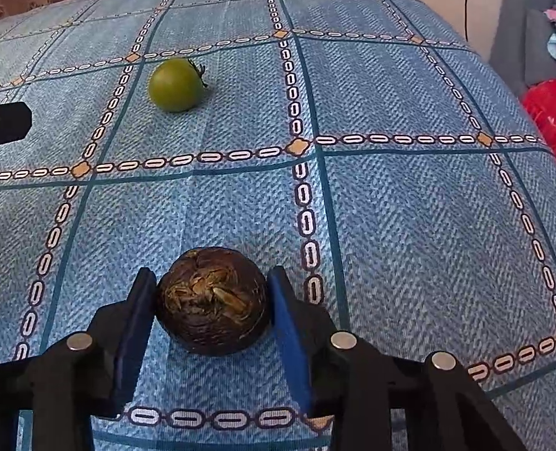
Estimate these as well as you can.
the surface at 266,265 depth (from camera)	14.5 cm
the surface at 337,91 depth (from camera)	21.0 cm
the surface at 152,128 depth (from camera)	19.7 cm
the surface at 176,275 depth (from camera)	11.1 cm
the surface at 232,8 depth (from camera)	30.1 cm
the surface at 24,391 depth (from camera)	5.6 cm
